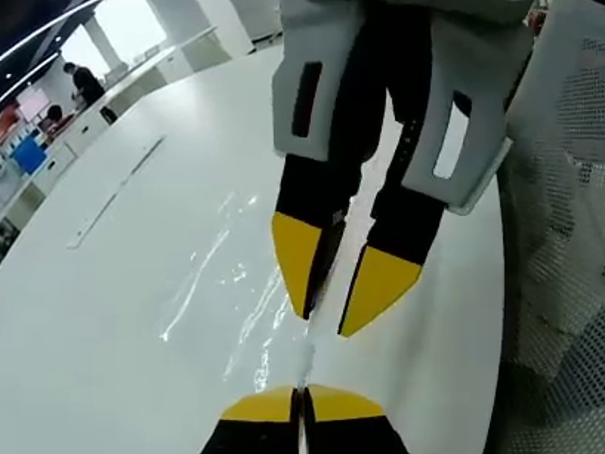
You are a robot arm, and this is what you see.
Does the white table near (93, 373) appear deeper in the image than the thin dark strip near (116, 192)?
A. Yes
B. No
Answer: B. No
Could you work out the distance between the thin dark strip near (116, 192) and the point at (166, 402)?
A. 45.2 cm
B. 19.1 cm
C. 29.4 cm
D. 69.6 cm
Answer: A. 45.2 cm
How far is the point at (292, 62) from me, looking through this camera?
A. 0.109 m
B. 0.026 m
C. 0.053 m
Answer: A. 0.109 m
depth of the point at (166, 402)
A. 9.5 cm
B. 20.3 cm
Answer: B. 20.3 cm
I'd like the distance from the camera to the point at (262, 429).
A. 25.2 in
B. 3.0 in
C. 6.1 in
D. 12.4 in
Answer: B. 3.0 in
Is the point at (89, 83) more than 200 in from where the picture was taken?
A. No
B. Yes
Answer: A. No
